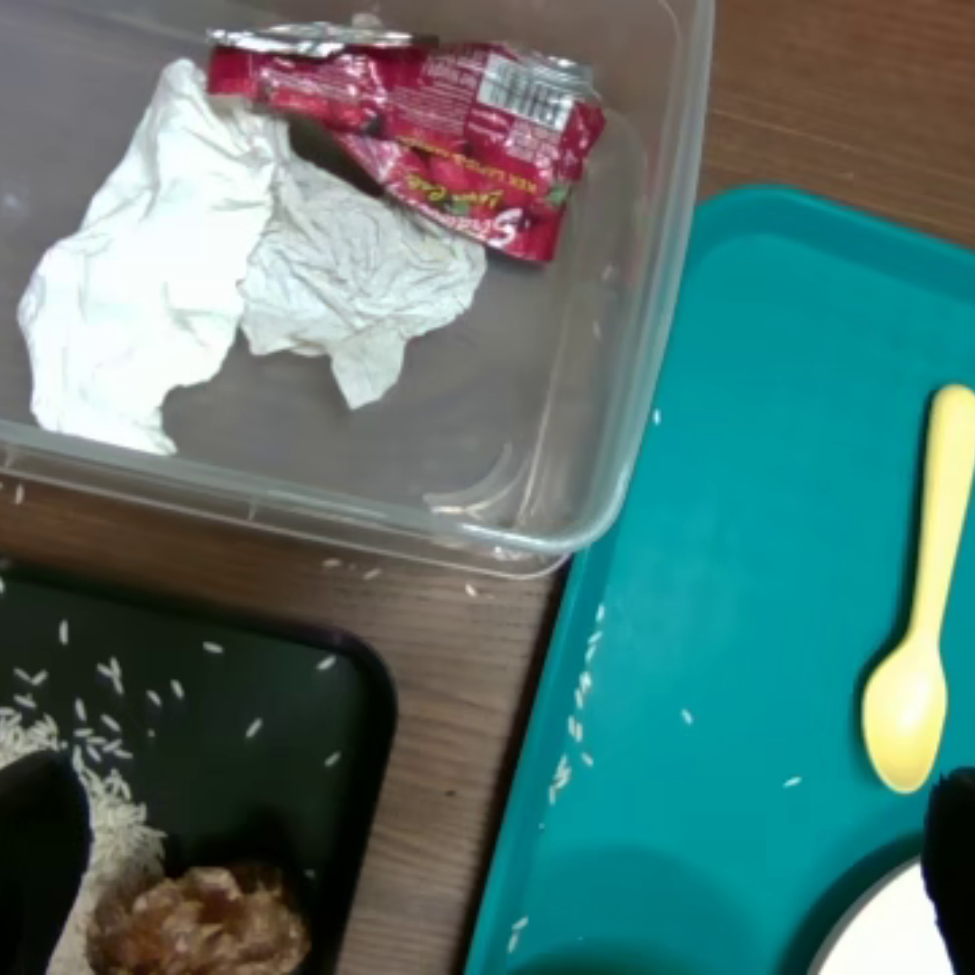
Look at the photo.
1. Which of the red wrapper or the black tray at pixel [250, 800] is nearest the gripper's fingertips?
black tray
2. how far in front of the tool tip is the teal tray at pixel [719, 830], along the approach
Answer in mm.
165
3. Estimate the sideways and vertical offset of the teal tray at pixel [719, 830] from the gripper's line of sight. Answer in mm. Count left and down as positive.
[-78, +183]
4. For alignment with the yellow spoon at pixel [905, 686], what lateral step should the arm take? Answer in mm. Use signs: + is left.
-150
5. If the hand keeps moving straight where it points, how far until the fingertips are level with the yellow spoon? Answer in mm.
193
